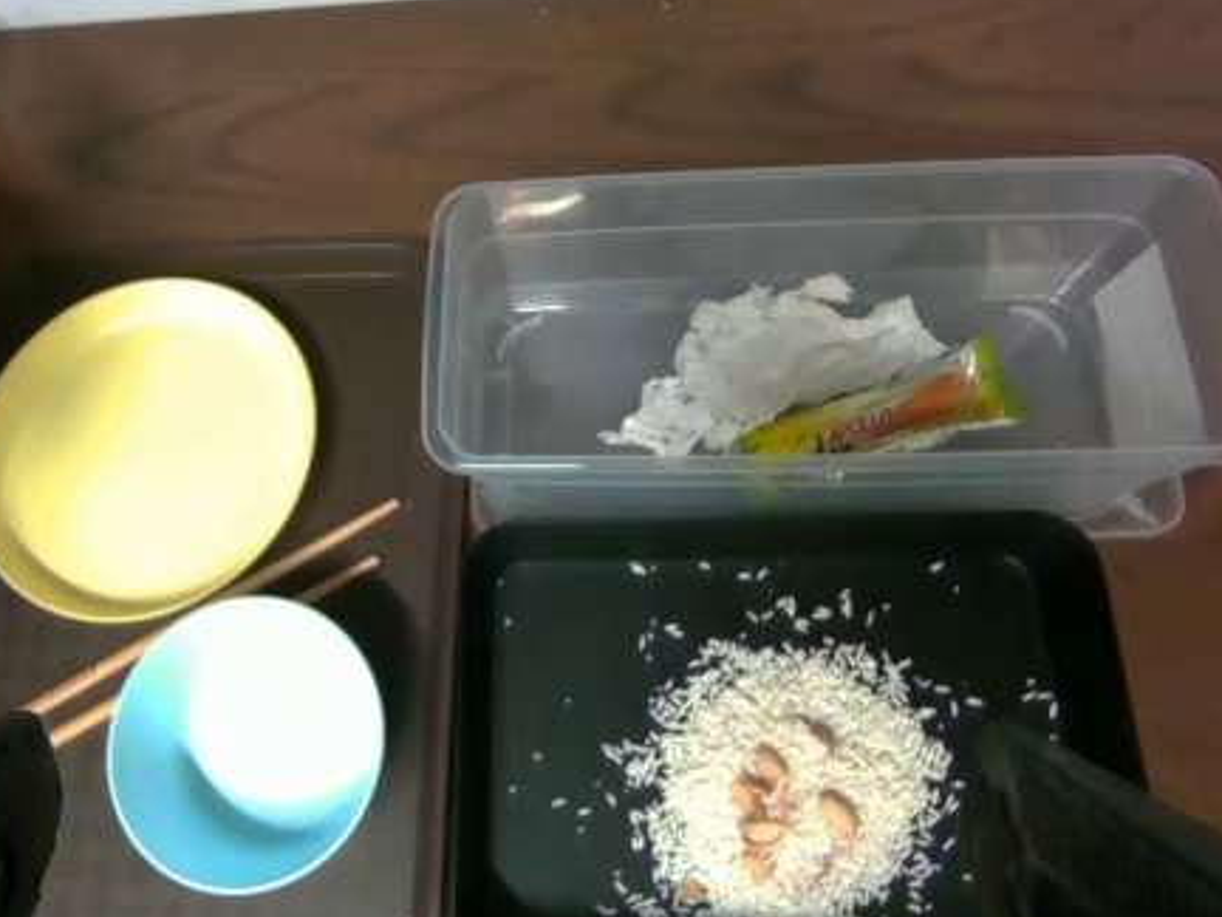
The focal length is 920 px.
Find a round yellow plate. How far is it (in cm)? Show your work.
Location: (140, 462)
Endpoints: (9, 583), (273, 319)
Apparent size = sqrt((273 - 9)^2 + (583 - 319)^2) = 373 px
Actual size ≈ 18.6 cm
Depth = focal length * actual size / apparent size = 920 * 18.6 / 373 = 45.9 cm
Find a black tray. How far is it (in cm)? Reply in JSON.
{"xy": [558, 677], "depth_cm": 42.3}
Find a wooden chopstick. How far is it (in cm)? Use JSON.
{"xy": [346, 575], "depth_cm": 45.0}
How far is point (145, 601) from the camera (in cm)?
45.4
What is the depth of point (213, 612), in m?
0.403
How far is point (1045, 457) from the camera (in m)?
0.343
